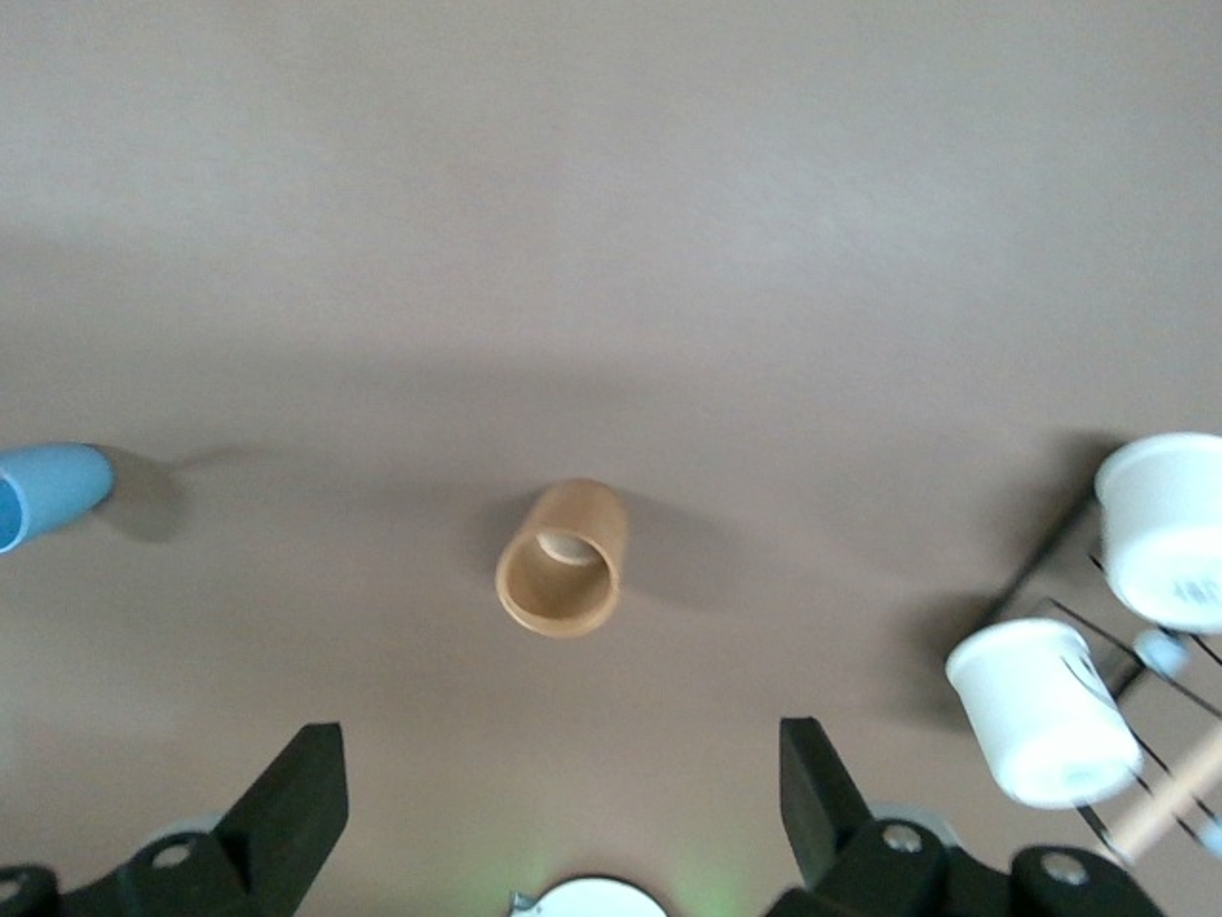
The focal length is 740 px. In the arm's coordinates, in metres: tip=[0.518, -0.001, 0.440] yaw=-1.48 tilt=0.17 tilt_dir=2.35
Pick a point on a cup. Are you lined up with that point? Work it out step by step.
Cup: at (1058, 746)
Where the gripper would land: (668, 414)
Gap right in the image ≈ 0.246 m
Gap up in the image ≈ -0.175 m
Image right, in the arm's axes = (cos(yaw), sin(yaw)) = (cos(-1.48), sin(-1.48)) = (0.091, -0.996)
Image up, in the arm's axes = (-sin(yaw), cos(yaw)) = (0.996, 0.091)
Move = gap right · image right + gap up · image up = 0.246 · (0.091, -0.996) + (-0.175) · (0.996, 0.091) = (-0.152, -0.261) m
New position = tip + move = (0.518, -0.001) + (-0.152, -0.261) = (0.366, -0.262) m
Length of the move = √((-0.152)² + (-0.261)²) = 0.302 m
Lined up (within 0.02 m)? 0.302 ≥ 0.02, so no
